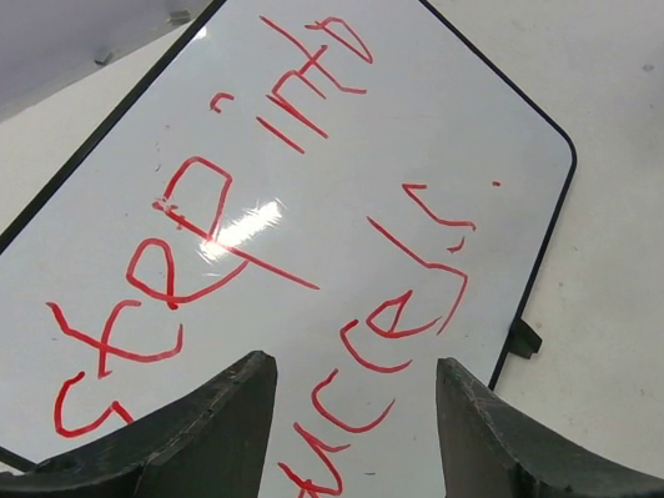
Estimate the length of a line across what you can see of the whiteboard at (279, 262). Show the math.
True size: about 30.1 cm
Edge pixels: (67, 164), (499, 364)
Size in pixels = sqrt((499 - 67)^2 + (364 - 164)^2) = 476 px
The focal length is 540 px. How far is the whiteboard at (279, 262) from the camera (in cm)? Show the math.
Distance = focal length * true size / size in pixels = 540 * 30.1 / 476 = 34.1 cm
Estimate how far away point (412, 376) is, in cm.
35.7
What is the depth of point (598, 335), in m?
0.433
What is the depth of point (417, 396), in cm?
35.7
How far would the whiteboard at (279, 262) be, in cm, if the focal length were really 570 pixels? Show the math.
Distance = focal length * true size / size in pixels = 570 * 30.1 / 476 = 36.0 cm
